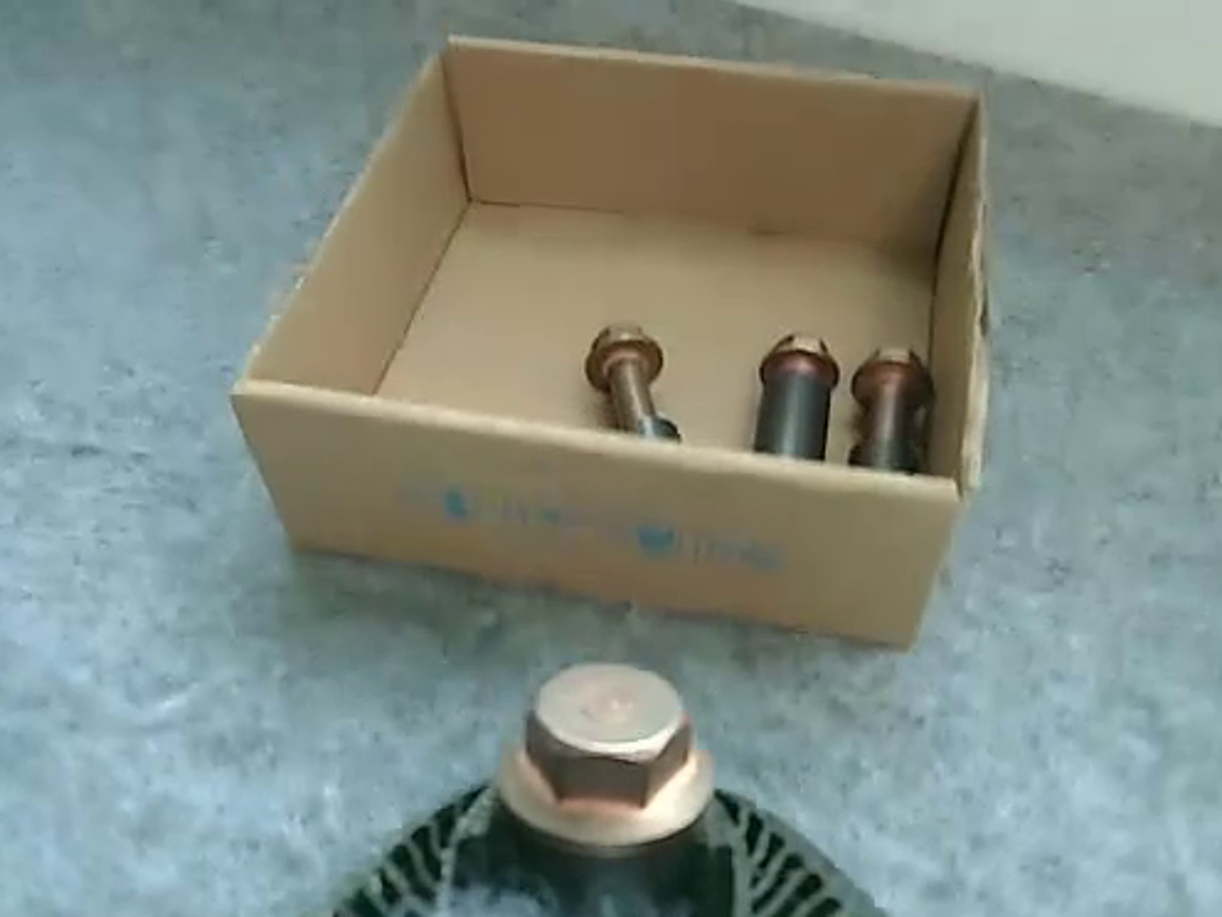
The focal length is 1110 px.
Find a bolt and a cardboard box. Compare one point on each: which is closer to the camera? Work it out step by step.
Bolt: pixel (607, 743), depth ≈ 10.4 cm
Cardboard box: pixel (592, 528), depth ≈ 24.2 cm
Comparison: 10.4 < 24.2
Closer to the camera: bolt
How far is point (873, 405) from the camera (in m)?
0.28
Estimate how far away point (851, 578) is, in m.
0.24
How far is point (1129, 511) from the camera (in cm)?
27.9
